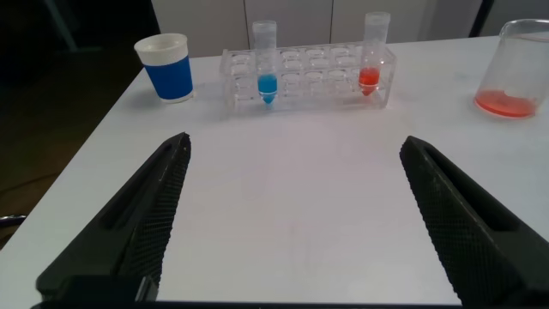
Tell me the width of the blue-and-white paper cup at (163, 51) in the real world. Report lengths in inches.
about 2.5 in
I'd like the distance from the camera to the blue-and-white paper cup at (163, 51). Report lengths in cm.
about 39.4 cm
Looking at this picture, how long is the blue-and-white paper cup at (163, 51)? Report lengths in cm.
about 10.9 cm
